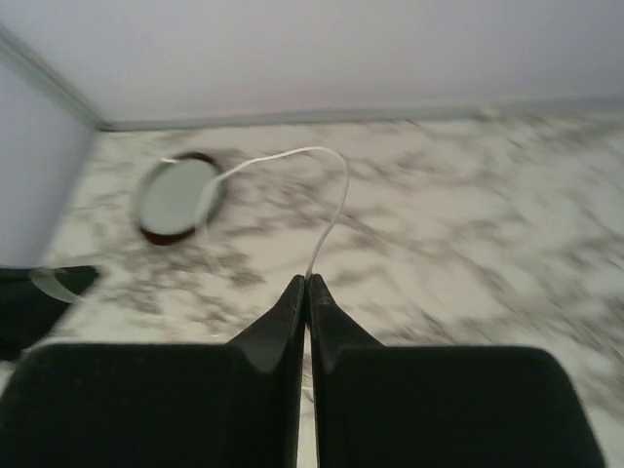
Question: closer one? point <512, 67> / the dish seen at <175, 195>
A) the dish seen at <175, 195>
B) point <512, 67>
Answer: B

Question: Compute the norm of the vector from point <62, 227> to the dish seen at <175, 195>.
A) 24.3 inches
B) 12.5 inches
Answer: B

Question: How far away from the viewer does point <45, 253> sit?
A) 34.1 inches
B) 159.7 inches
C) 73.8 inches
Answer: A

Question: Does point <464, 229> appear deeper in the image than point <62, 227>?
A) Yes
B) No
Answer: B

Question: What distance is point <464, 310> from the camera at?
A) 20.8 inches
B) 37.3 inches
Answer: A

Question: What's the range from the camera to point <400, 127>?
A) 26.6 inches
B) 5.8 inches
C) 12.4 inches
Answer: A

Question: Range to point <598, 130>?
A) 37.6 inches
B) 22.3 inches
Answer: B

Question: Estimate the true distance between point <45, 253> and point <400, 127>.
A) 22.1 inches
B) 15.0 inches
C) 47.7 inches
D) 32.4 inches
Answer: D

